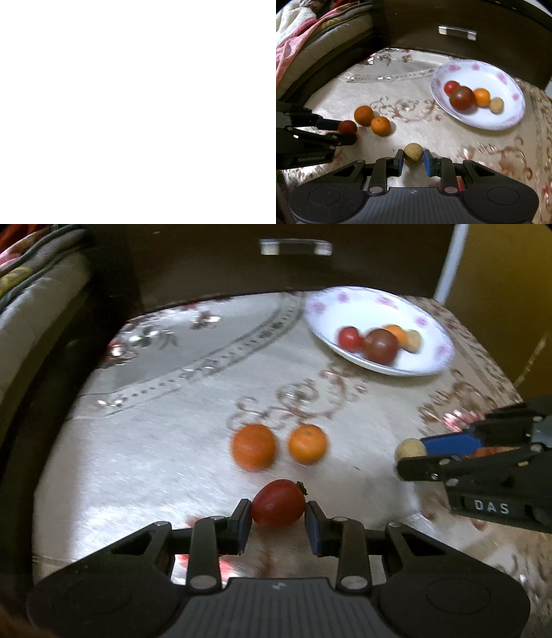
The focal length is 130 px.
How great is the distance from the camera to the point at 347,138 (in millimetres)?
163

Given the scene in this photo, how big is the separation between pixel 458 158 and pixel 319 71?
0.381 m

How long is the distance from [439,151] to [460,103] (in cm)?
7.6

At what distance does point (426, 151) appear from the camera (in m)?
0.126

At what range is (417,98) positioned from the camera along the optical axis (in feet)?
0.779

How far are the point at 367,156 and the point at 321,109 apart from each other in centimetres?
18.3

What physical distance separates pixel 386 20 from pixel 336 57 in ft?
0.623

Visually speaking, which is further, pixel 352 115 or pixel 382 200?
pixel 352 115

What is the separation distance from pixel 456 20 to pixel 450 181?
1.056 feet

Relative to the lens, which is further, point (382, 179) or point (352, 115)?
point (352, 115)

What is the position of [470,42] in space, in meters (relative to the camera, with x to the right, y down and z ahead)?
(0.136, -0.192, 0.246)

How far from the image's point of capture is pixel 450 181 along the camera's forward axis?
64 mm

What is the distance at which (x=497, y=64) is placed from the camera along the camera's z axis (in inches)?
9.66

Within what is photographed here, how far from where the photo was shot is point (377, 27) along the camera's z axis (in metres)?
0.327

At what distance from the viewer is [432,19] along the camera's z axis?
0.244 metres

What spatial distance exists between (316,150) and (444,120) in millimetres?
186

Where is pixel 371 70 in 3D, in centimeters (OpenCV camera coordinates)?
(-11.7, -13.8, 31.3)

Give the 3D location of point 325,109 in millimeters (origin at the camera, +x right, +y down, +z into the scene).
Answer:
(-206, -28, 244)

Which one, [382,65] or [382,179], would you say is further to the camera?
[382,65]

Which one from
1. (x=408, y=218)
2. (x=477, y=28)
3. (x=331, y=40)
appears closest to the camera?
(x=408, y=218)

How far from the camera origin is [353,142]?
0.177 m

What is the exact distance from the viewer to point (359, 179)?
6.7cm

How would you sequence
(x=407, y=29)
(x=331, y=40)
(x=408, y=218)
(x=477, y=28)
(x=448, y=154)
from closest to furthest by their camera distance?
(x=408, y=218) < (x=448, y=154) < (x=477, y=28) < (x=331, y=40) < (x=407, y=29)
